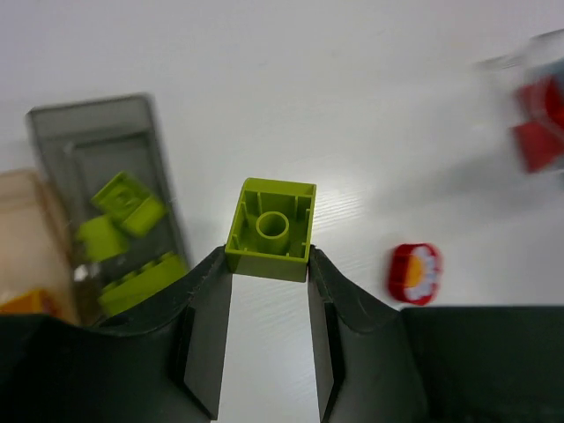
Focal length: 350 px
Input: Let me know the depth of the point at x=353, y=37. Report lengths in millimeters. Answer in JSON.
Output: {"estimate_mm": 386}
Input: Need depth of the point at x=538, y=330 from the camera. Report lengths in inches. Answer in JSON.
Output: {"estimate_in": 1.3}
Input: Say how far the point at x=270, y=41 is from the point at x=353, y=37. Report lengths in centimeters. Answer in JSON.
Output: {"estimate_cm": 10.0}
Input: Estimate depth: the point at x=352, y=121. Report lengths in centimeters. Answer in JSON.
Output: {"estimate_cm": 37.4}
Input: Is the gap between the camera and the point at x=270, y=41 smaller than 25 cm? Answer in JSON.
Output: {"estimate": false}
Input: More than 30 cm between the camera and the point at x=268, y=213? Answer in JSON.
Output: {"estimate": false}
